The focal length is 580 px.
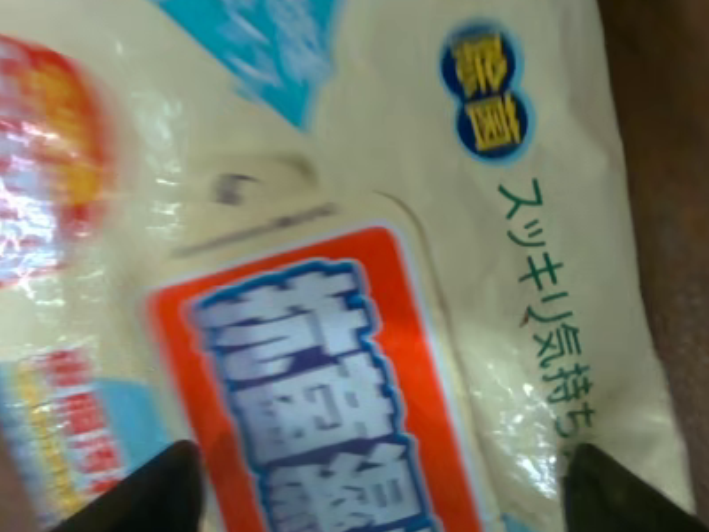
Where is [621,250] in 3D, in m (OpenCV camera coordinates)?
(0.045, -0.003, 0.095)

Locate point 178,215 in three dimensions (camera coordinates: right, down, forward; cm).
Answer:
(-2.7, -0.8, 9.1)

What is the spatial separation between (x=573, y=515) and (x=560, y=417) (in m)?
0.015

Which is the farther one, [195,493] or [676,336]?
[676,336]

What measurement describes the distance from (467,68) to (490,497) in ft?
0.227

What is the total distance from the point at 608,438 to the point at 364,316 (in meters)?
0.048

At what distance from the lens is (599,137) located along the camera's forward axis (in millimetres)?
91

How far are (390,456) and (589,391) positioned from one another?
3.5 centimetres

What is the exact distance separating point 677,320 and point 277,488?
9.2 cm

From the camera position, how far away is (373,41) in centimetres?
8.5

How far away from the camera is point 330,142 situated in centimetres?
8.8

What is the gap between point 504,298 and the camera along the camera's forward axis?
3.57 inches

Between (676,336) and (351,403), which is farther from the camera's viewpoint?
(676,336)

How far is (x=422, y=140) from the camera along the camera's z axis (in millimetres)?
87

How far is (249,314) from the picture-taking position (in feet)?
0.305

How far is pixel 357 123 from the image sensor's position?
0.285ft

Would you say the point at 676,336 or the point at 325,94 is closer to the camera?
the point at 325,94

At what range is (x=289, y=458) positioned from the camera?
9.6 cm

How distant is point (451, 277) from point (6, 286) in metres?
0.073

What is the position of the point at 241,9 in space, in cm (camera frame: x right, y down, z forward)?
(-1.6, -3.8, 8.5)

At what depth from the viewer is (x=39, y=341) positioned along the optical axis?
9.8cm
